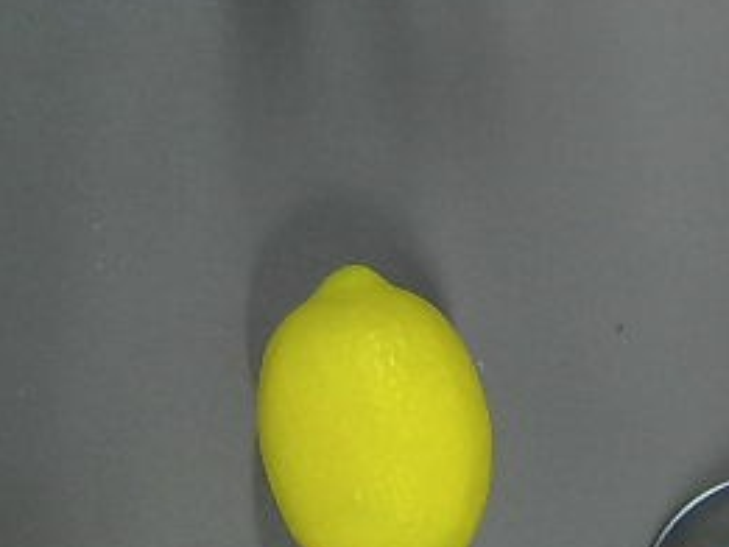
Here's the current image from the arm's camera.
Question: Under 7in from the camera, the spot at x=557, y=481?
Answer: No

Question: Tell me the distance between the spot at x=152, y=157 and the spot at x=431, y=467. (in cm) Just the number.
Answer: 13.1

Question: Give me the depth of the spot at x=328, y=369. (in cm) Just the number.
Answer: 34.3

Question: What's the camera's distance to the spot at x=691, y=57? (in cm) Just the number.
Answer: 41.8

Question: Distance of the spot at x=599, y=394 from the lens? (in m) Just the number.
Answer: 0.408

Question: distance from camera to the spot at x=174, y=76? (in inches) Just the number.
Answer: 15.6

